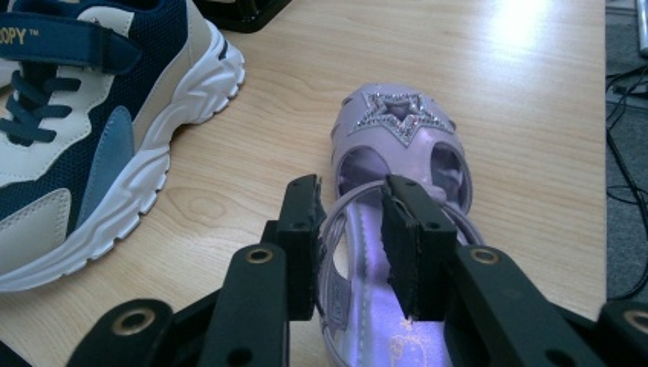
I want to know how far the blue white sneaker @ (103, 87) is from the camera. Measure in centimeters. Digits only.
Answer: 17
